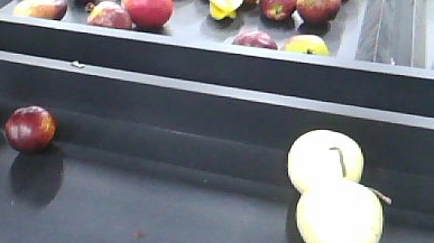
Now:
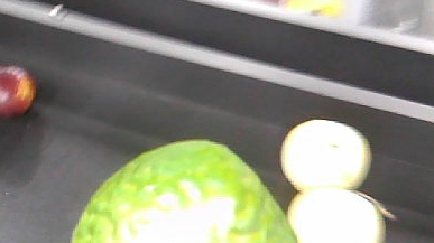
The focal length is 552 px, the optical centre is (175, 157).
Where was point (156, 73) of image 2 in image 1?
[167, 108]
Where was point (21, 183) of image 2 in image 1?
[43, 202]
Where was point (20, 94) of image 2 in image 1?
[43, 127]
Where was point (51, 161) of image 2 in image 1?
[70, 185]
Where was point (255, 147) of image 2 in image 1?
[261, 167]
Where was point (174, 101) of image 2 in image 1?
[184, 134]
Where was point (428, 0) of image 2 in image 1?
[413, 43]
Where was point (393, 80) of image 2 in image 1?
[387, 106]
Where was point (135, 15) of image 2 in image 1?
[146, 67]
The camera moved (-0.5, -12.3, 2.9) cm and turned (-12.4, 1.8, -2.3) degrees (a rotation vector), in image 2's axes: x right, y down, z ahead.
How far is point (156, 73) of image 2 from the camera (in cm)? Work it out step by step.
In image 1: (167, 108)
Lens distortion: small
Without the rotation = (167, 108) rotated by (12.4, -1.8, 2.3) degrees = (153, -17)
Parallax in y = -17 − 73 = -90 px
Pixels from centre = -17 − 157 = -174 px
Depth = (focal length × move down − pixels from centre × move ahead) / parallax = (552 × (-12.3) − (-174) × 2.9) / (-90) = (-6789.6 − (-504.6)) / (-90) = -6285 / (-90) = 69.8 cm
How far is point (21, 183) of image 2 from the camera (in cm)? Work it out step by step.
In image 1: (43, 202)
Lens distortion: small
Without the rotation = (43, 202) rotated by (12.4, -1.8, 2.3) degrees = (24, 76)
Parallax in y = 76 − 183 = -107 px
Pixels from centre = 76 − 157 = -81 px
Depth = (focal length × move down − pixels from centre × move ahead) / parallax = (552 × (-12.3) − (-81) × 2.9) / (-107) = (-6789.6 − (-234.9)) / (-107) = -6554.7 / (-107) = 61.3 cm
